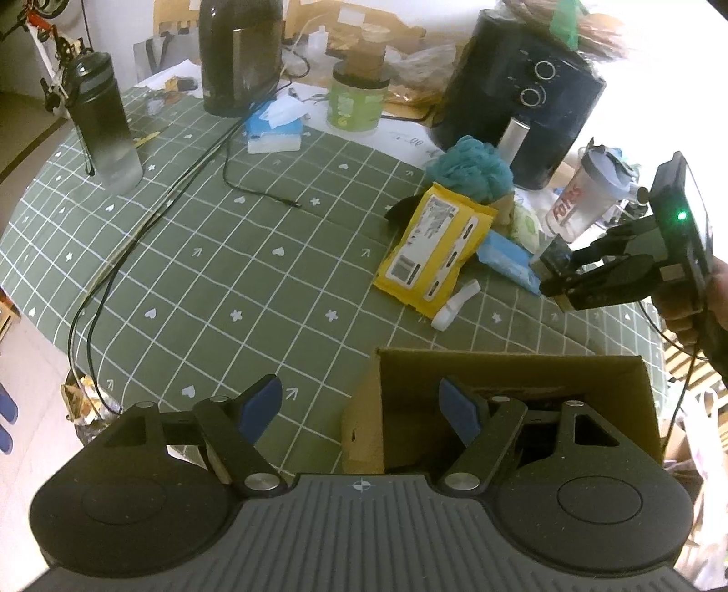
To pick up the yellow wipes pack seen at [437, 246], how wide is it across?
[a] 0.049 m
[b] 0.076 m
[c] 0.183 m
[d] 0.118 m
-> [b]
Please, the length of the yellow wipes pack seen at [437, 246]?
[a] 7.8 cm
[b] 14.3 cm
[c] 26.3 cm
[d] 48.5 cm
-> [b]
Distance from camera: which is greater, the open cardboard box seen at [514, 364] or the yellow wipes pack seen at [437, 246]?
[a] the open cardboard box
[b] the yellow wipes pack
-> [b]
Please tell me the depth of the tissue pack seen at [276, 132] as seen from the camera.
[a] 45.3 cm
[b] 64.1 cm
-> [a]
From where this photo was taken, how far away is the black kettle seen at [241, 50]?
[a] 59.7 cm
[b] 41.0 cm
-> [b]
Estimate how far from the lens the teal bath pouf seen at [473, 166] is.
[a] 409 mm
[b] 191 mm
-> [a]
